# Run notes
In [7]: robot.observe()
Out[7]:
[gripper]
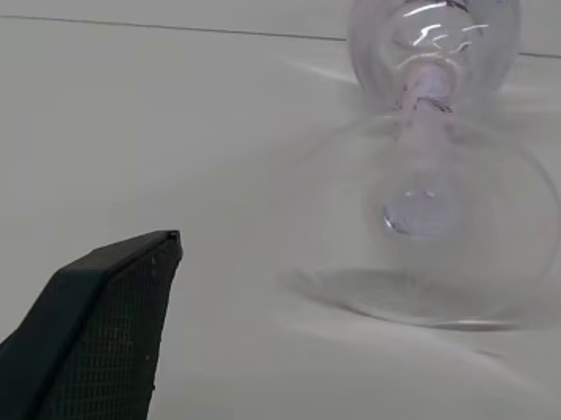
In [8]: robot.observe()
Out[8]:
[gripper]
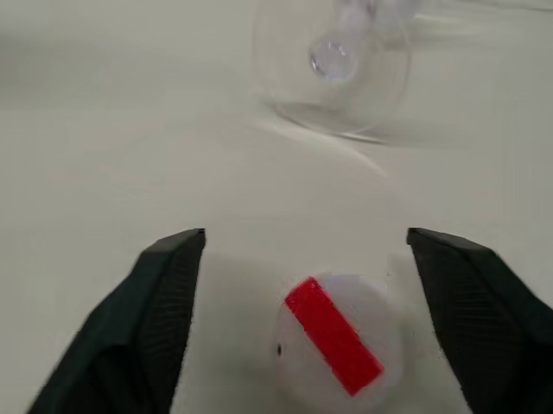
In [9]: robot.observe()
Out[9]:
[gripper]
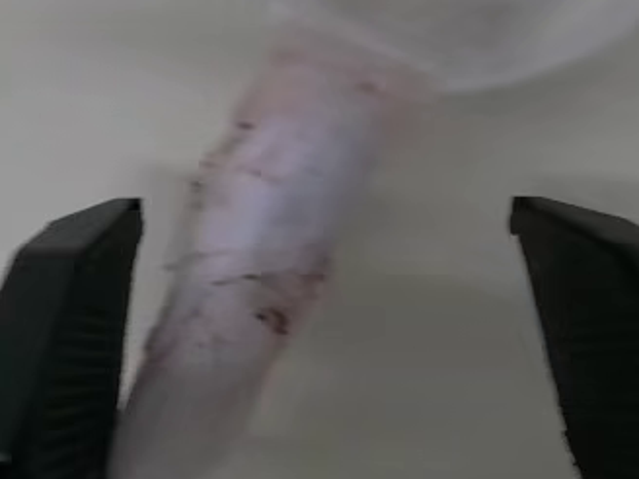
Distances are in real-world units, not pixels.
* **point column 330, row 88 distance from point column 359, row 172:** 0.011 metres
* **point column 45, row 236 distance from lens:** 0.084 metres
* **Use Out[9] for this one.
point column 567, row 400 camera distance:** 0.091 metres
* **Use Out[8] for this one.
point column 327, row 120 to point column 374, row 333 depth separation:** 0.081 metres
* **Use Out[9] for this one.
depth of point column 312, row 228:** 0.095 metres
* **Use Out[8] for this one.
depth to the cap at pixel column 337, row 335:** 0.097 metres
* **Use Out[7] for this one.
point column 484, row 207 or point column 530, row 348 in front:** point column 530, row 348
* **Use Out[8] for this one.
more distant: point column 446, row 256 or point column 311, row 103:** point column 311, row 103
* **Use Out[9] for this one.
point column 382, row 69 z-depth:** 0.107 metres
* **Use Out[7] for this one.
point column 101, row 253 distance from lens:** 0.091 metres
